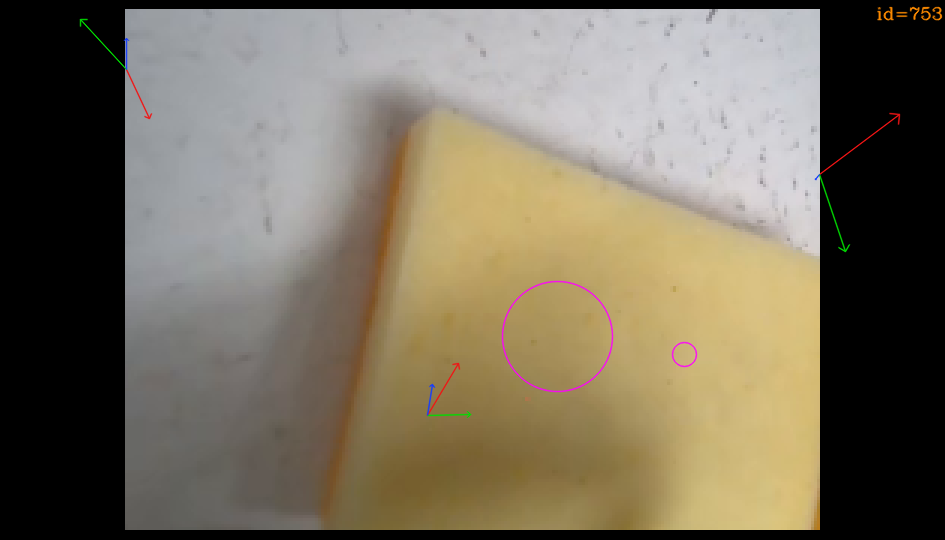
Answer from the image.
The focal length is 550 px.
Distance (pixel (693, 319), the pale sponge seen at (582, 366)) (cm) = 2.9
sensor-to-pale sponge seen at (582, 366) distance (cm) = 10.3
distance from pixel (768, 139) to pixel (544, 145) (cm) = 7.3
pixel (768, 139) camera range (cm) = 14.6
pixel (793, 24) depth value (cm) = 14.9
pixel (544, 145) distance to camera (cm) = 11.9
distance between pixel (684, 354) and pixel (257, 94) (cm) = 9.4
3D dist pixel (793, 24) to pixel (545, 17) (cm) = 8.4
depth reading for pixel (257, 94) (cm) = 9.9
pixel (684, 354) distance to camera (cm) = 11.3
